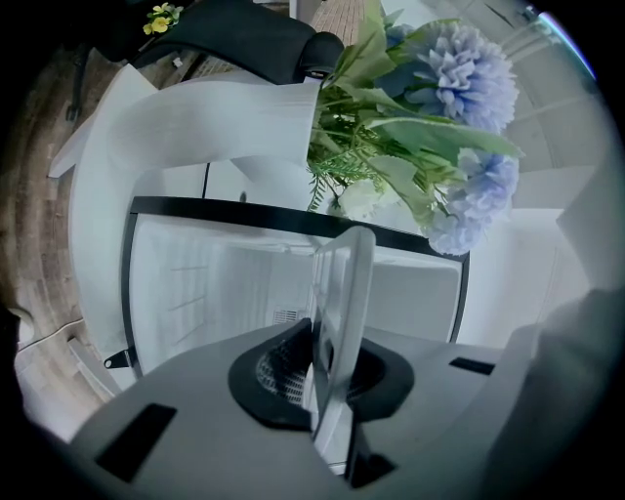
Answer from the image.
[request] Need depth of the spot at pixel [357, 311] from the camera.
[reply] About 5.3 centimetres.
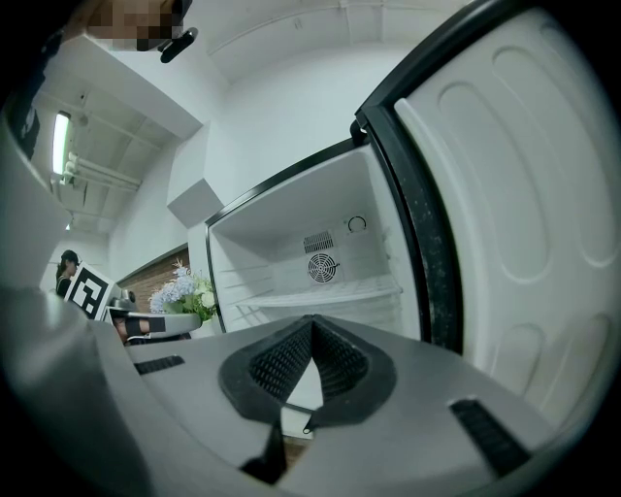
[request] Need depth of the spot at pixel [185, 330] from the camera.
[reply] About 14.9 centimetres.
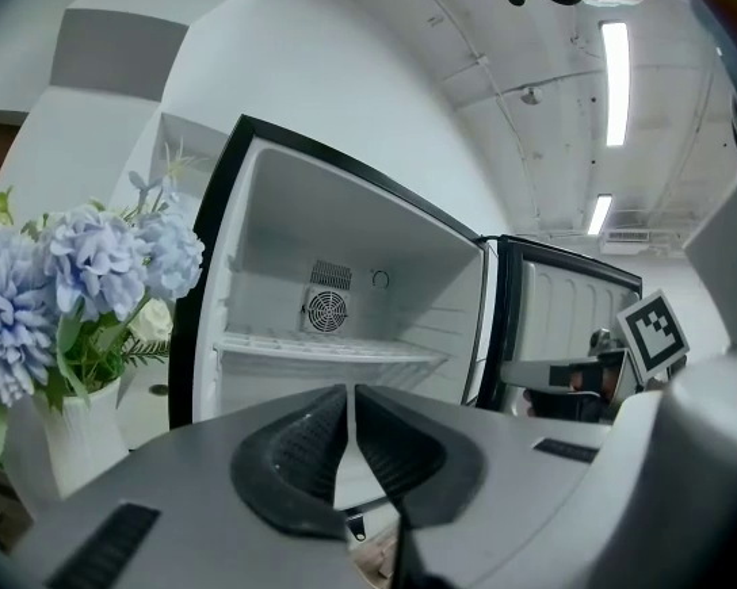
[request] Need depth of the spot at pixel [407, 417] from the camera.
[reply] About 7.4 centimetres.
